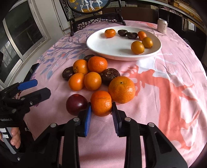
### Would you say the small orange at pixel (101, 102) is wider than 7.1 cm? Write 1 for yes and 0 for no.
0

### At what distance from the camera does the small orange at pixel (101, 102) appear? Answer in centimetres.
about 11 cm

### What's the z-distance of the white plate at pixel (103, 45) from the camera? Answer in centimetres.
about 25 cm

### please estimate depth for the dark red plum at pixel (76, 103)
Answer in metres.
about 0.12 m

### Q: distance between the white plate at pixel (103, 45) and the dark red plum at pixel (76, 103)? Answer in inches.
about 9 in

